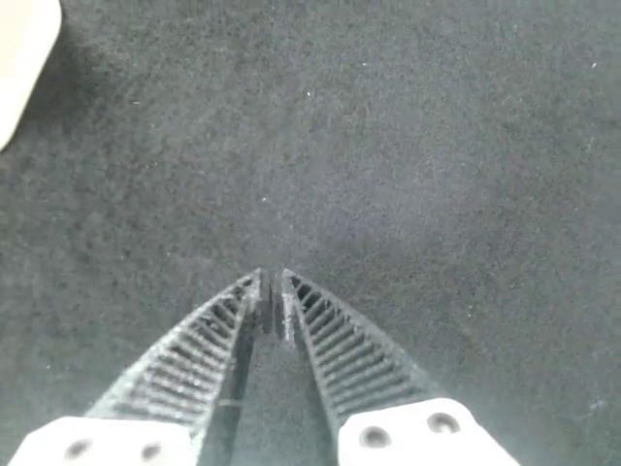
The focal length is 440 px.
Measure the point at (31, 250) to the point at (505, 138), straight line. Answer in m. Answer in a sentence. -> The point at (505, 138) lies at a distance from the point at (31, 250) of about 0.182 metres.
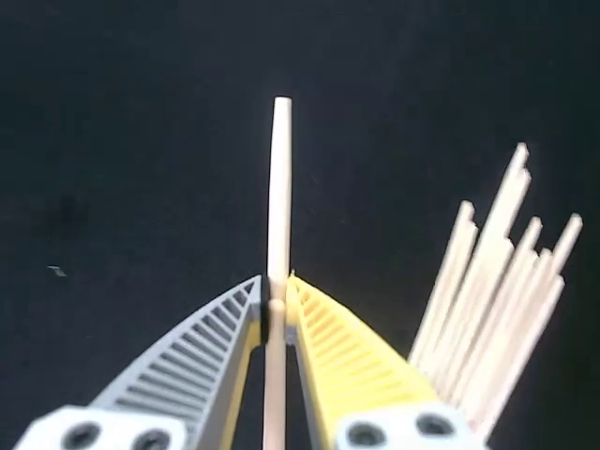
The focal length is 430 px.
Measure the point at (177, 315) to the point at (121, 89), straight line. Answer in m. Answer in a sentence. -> The point at (121, 89) lies at a distance from the point at (177, 315) of about 0.143 metres.
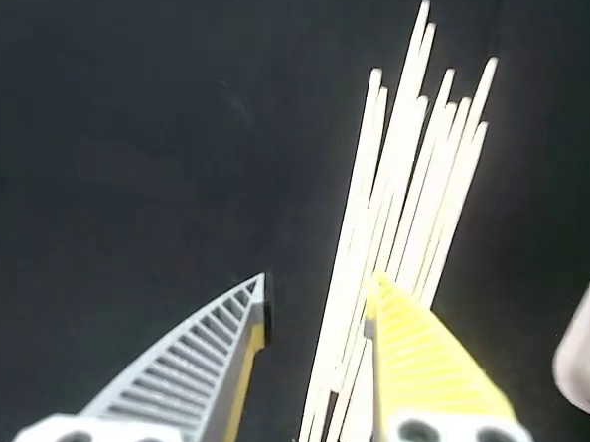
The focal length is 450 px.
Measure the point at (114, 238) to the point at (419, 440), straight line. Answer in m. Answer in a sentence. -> The point at (419, 440) lies at a distance from the point at (114, 238) of about 0.208 metres.
